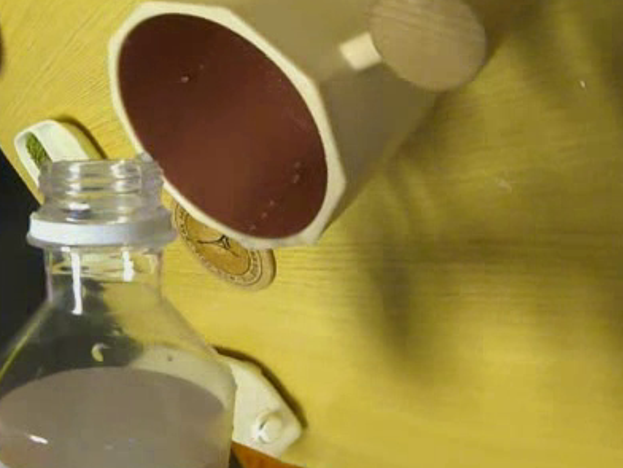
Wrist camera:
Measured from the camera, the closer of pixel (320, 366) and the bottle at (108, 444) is the bottle at (108, 444).
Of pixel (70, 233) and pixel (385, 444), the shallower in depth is pixel (70, 233).
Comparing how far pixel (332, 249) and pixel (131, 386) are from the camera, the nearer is pixel (131, 386).
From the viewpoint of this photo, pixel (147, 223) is ten centimetres away.
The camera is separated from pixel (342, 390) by forty-seven centimetres.
